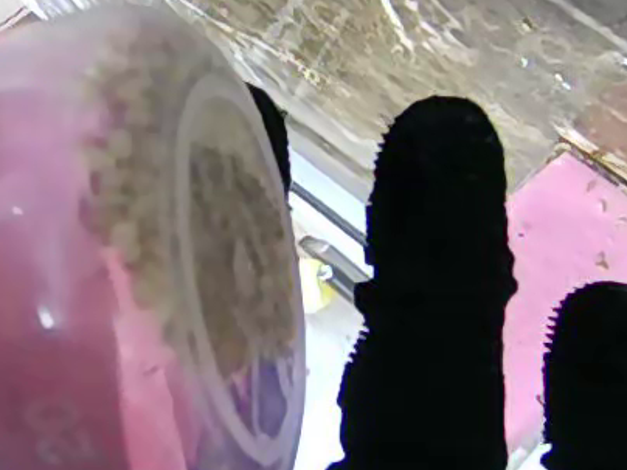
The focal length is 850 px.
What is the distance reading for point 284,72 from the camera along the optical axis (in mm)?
457

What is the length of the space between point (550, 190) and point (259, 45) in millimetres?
209

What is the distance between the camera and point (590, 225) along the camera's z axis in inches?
11.19

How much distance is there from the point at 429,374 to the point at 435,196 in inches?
1.02

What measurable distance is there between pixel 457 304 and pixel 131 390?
62mm

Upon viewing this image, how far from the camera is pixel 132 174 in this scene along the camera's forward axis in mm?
78

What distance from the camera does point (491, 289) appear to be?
0.434ft

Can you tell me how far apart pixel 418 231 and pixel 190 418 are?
0.057m

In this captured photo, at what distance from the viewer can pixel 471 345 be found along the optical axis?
0.425 feet

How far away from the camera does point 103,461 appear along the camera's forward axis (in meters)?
0.083

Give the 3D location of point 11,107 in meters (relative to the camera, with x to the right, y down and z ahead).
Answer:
(-0.029, -0.012, 0.079)

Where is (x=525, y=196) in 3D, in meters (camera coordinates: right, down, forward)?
(0.065, -0.013, 0.289)

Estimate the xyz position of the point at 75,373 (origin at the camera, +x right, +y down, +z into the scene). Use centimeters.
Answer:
(-2.3, 1.3, 7.9)

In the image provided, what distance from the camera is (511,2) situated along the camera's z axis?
242 mm

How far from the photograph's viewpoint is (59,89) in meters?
0.079

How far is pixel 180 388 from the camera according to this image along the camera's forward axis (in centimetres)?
8.2
